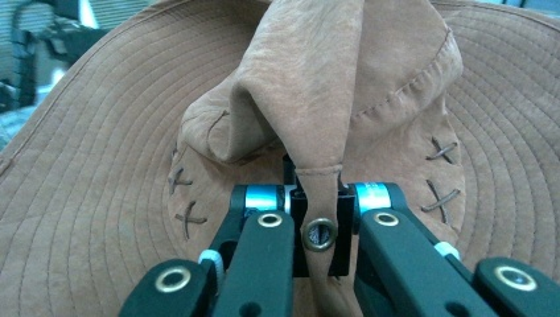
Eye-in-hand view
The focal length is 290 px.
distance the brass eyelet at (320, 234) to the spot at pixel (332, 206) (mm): 10
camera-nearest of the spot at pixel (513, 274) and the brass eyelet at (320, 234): spot at pixel (513, 274)
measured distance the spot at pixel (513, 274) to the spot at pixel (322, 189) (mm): 46
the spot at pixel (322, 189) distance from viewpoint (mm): 86
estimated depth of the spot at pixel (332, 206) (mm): 85
